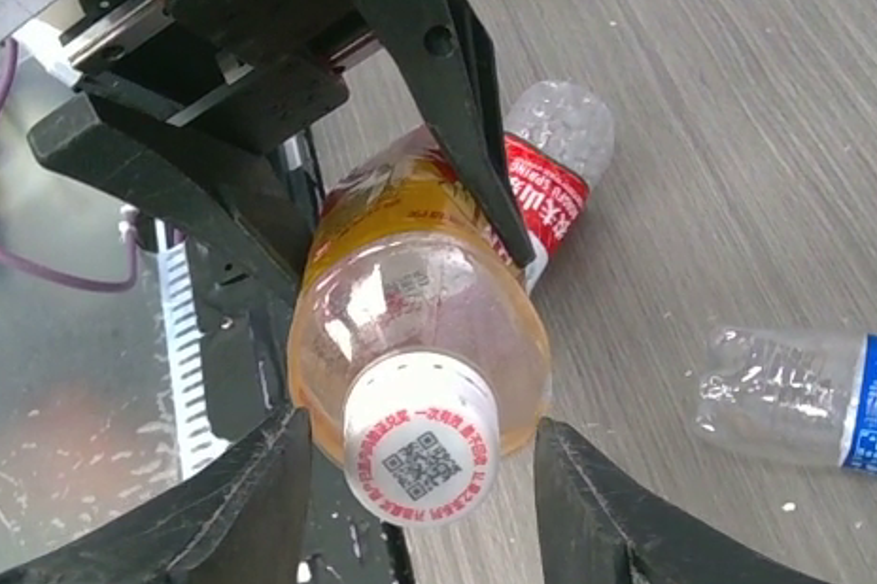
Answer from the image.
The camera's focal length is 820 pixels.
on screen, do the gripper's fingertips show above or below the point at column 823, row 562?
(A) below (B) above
(B) above
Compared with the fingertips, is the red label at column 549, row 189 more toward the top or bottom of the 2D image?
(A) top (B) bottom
(A) top
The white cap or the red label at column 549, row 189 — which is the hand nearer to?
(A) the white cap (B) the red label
(A) the white cap
